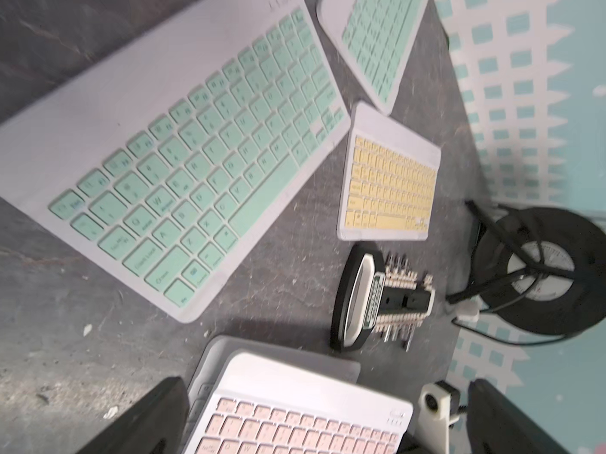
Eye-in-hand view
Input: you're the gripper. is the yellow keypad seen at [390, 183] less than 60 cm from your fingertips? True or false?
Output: True.
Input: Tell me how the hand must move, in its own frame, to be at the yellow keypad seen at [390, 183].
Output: Right: 9.2 cm, then down: 3.4 cm, then forward: 31.9 cm.
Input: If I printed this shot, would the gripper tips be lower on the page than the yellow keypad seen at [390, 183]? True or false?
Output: True.
